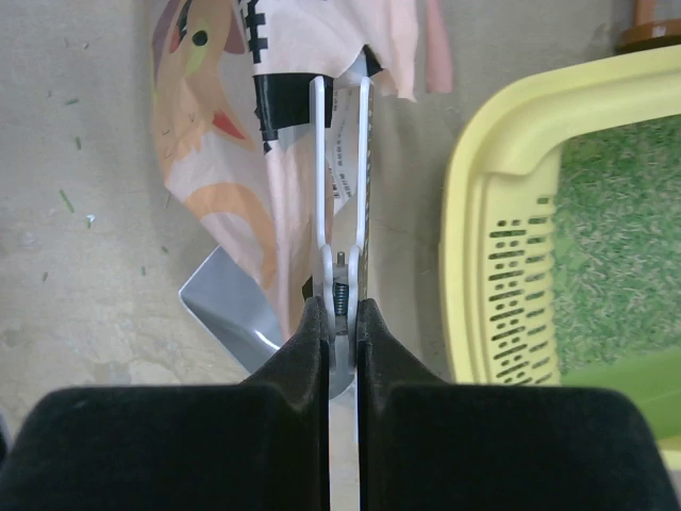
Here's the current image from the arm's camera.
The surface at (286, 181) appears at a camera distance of 0.154 m.
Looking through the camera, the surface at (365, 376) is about 0.082 m away.
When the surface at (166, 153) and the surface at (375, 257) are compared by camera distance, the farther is the surface at (375, 257).
